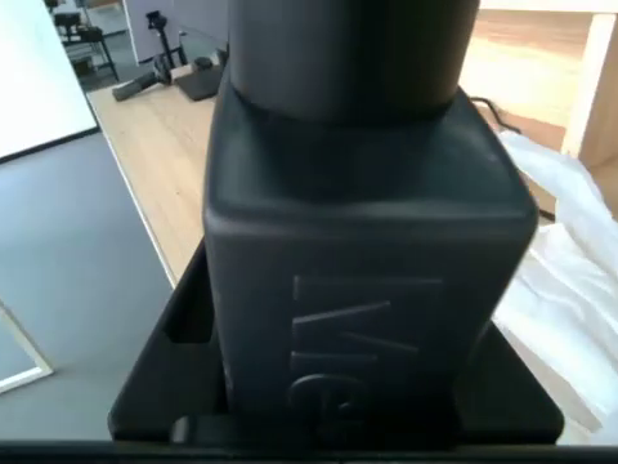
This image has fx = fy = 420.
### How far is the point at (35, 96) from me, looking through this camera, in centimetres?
That's 322.7 centimetres.

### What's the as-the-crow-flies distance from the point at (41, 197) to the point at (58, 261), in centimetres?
They're about 86.6 centimetres apart.

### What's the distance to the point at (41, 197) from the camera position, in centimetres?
Close to 263.8 centimetres.

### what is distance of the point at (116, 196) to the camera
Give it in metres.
2.485 metres or so.

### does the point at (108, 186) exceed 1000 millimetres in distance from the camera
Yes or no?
yes

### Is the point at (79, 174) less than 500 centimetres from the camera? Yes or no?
yes

